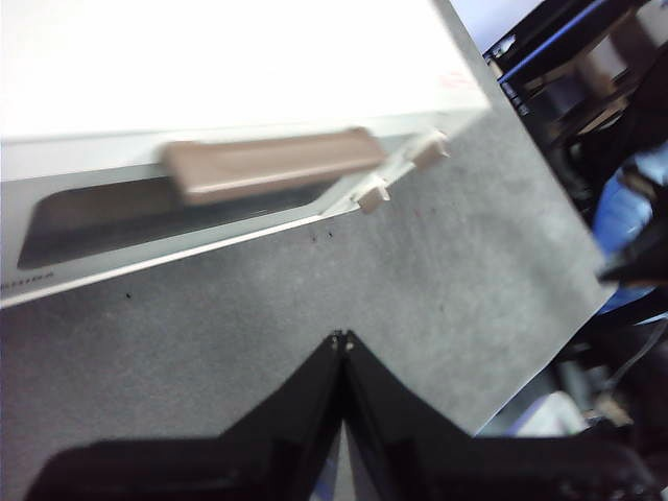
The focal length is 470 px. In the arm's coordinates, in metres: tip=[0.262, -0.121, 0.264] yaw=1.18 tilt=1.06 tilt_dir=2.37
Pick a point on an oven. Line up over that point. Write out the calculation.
Oven: pixel (210, 63)
Where the gripper would land: (121, 485)
Gap right in the picture ≈ -0.043 m (measured in the arm's xy plane; from this camera angle, the point appears right of the landing spot)
Gap up in the picture ≈ 0.146 m
Picture right, in the arm's axes = (cos(yaw), sin(yaw)) = (cos(1.18), sin(1.18)) = (0.381, 0.925)
Picture up, in the arm's axes = (-sin(yaw), cos(yaw)) = (-0.925, 0.381)
Move = gap right × picture right + gap up × picture up = -0.043 × (0.381, 0.925) + 0.146 × (-0.925, 0.381) = (-0.151, 0.016) m
New position = tip + move = (0.262, -0.121) + (-0.151, 0.016) = (0.111, -0.105) m
Distance to move = √((-0.151)² + 0.016²) = 0.152 m
Lined up to begin with (within 0.02 m)? 0.152 ≥ 0.02, so no
